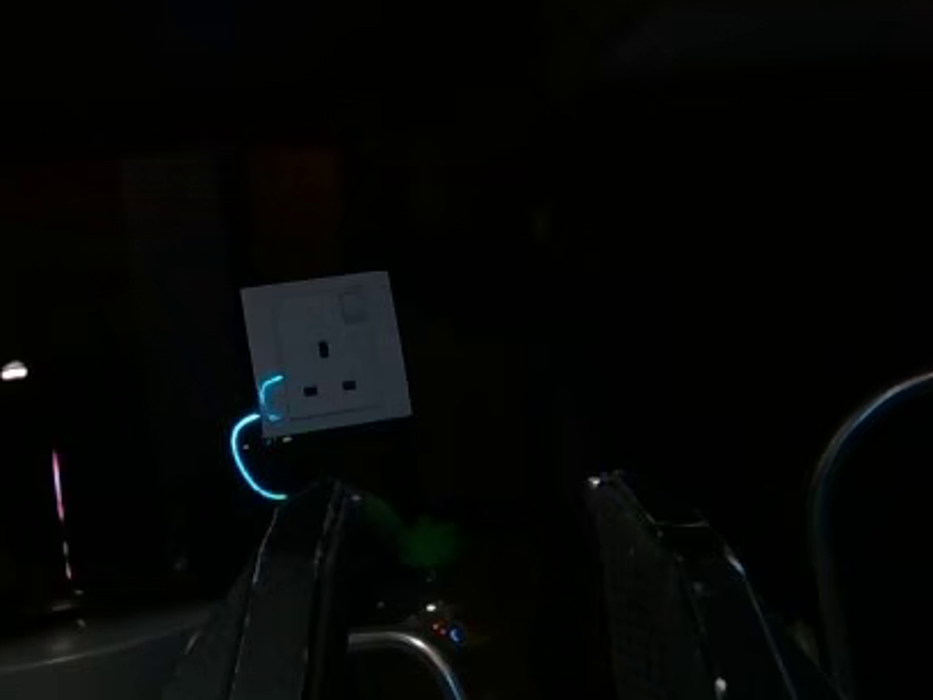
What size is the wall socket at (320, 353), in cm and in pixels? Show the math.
Actual size ≈ 8.2 cm
Opposite edges: (254, 364), (398, 341)
Size in the image = √((398 − 254)² + (364 − 341)²) = 146 px
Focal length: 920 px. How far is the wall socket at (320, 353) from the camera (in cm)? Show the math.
Distance = focal length × actual size ÷ size in the image = 920 × 8.2 ÷ 146 = 51.7 cm
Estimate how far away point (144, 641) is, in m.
0.357
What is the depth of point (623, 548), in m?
0.097
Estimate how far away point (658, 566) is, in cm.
8.8
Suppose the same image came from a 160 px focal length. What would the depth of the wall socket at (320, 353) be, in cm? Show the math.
Distance = focal length × actual size ÷ size in the image = 160 × 8.2 ÷ 146 = 9.0 cm
